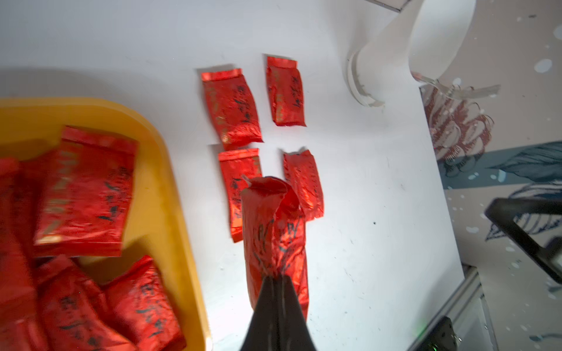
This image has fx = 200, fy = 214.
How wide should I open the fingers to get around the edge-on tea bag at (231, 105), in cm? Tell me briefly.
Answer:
About 5.9 centimetres across.
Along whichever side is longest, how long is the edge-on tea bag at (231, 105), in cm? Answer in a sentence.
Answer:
My estimate is 9.4 centimetres.
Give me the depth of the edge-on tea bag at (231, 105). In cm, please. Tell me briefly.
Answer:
About 24.9 centimetres.
